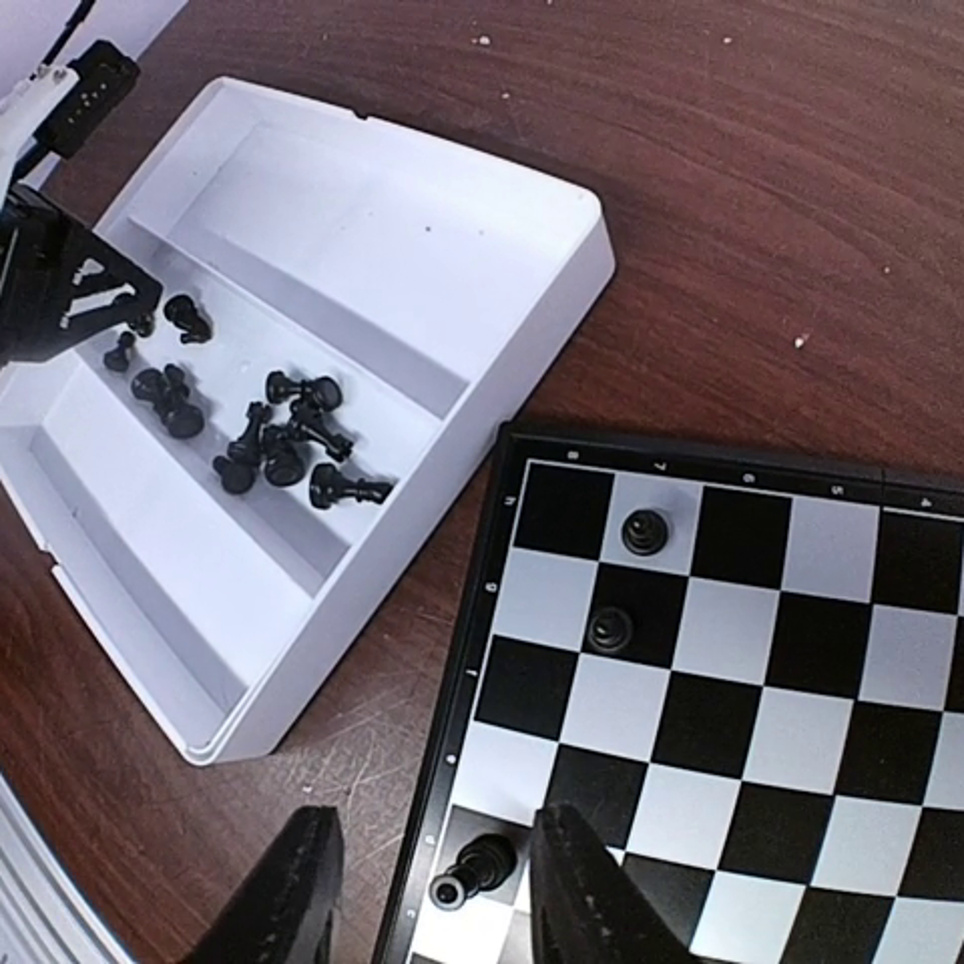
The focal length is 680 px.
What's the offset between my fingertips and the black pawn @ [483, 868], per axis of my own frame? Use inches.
right 1 in; down 4 in; forward 3 in

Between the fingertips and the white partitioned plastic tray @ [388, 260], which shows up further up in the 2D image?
the white partitioned plastic tray @ [388, 260]

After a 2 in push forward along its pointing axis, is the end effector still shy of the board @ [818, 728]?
yes

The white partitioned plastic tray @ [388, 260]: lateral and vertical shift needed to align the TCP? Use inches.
left 1 in; up 2 in

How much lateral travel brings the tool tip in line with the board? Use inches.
right 5 in

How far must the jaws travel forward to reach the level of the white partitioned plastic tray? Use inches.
10 in

